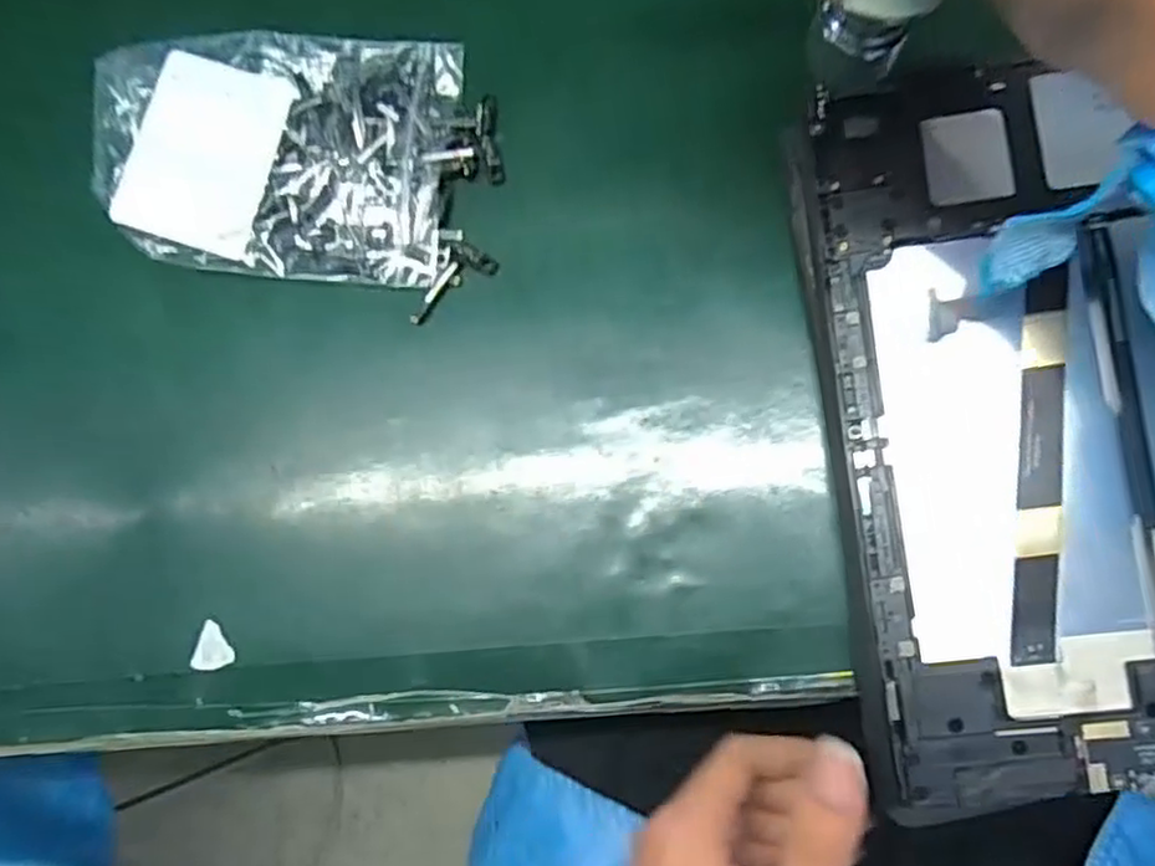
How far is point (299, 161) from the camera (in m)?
0.310
